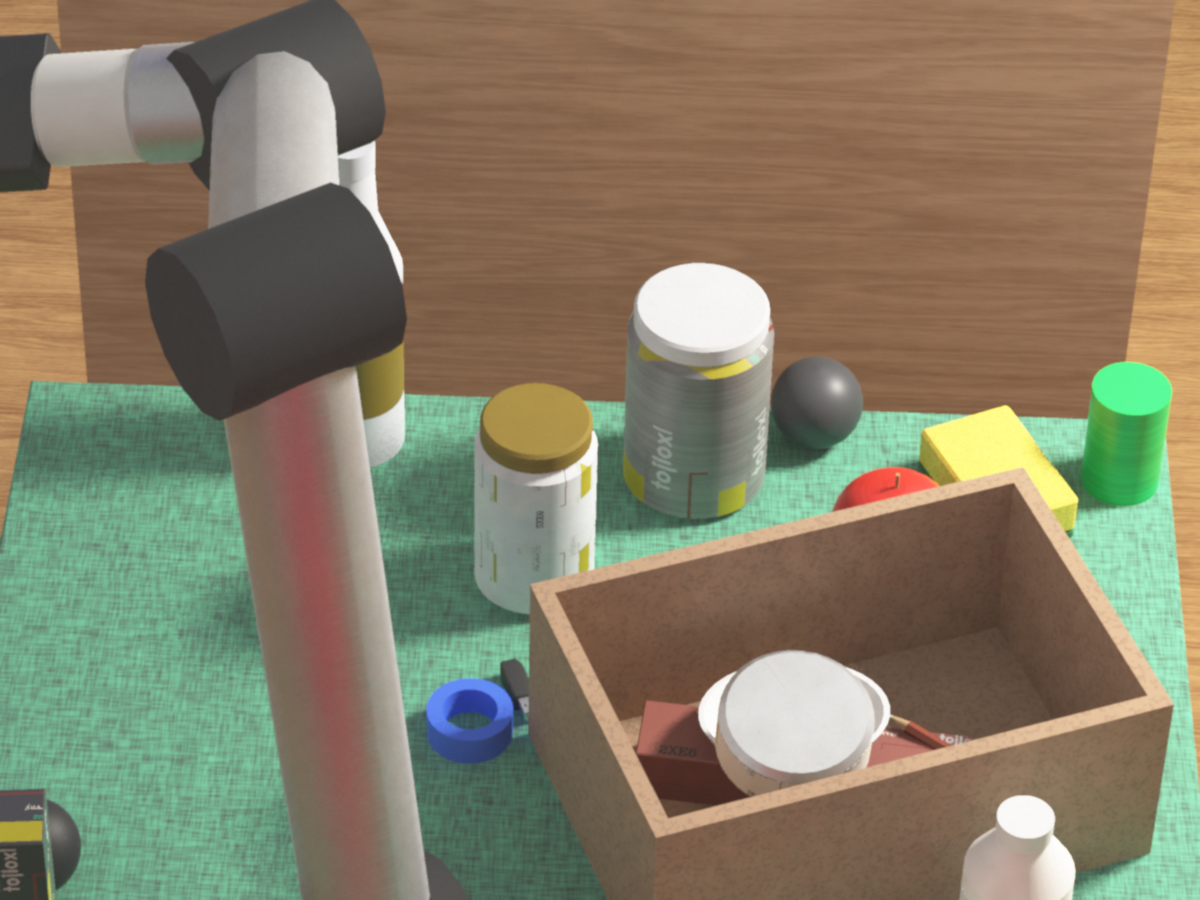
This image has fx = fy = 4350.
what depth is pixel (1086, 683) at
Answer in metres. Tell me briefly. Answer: Close to 2.44 meters.
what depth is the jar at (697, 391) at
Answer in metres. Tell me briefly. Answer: Close to 2.55 meters.
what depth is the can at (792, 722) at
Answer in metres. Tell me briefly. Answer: Close to 2.34 meters.
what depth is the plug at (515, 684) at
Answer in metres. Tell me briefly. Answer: Close to 2.51 meters.
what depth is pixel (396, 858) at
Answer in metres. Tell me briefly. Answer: Close to 2.10 meters.
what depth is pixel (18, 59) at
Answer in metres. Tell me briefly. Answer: Close to 2.32 meters.
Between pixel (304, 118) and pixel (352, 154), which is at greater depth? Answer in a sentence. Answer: That's pixel (352, 154).
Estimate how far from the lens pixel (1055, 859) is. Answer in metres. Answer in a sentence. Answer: Its depth is about 2.29 meters.
